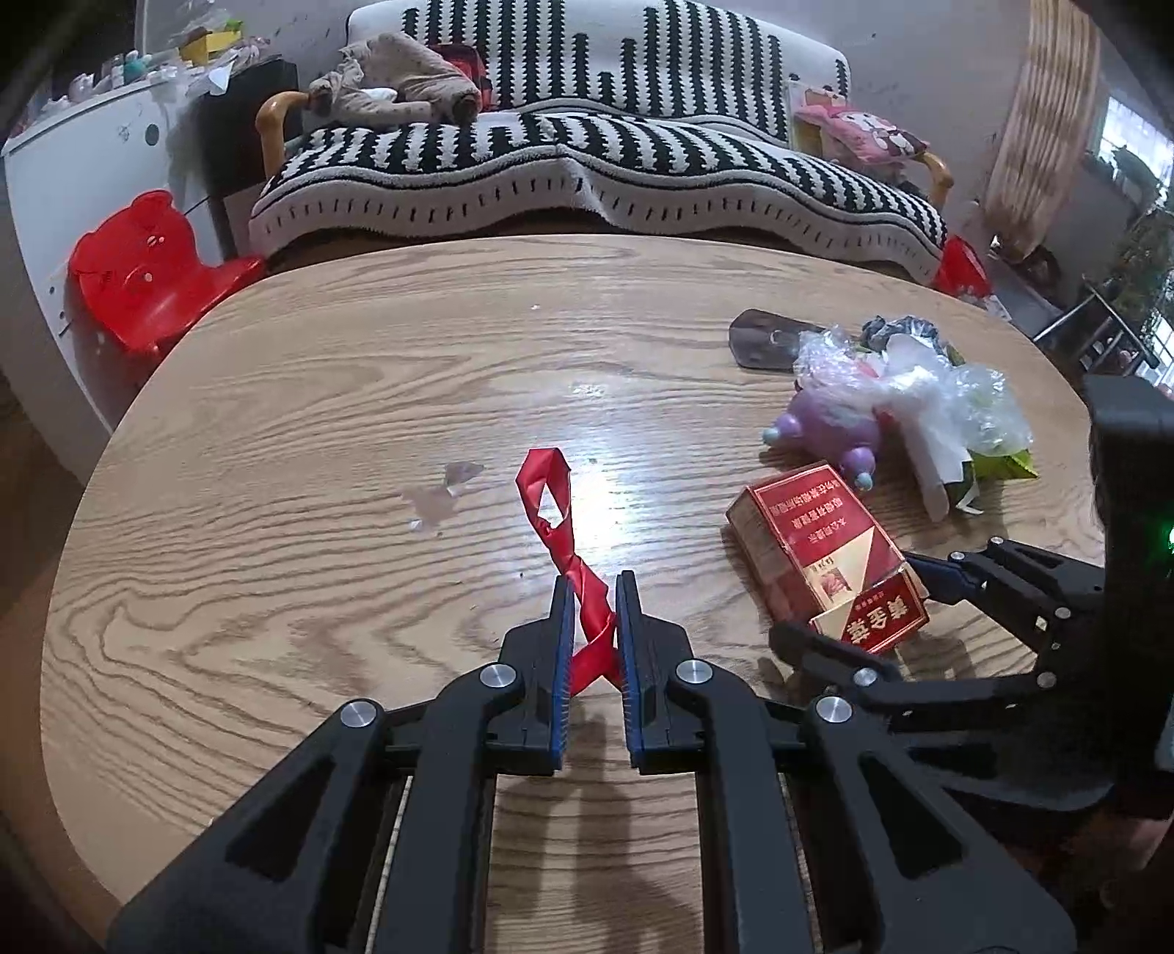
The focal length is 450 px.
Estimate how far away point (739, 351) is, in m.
0.28
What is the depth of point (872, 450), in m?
0.20
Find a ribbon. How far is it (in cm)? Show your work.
Location: (544, 468)
Opposite edges: (539, 448), (598, 677)
Apparent size = sqrt((598 - 539)**2 + (677 - 448)**2) = 236 px
True size ~ 6.8 cm
Distance from the camera = focal length * true size / apparent size = 450 * 6.8 / 236 = 13.0 cm
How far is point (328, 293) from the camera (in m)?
0.30
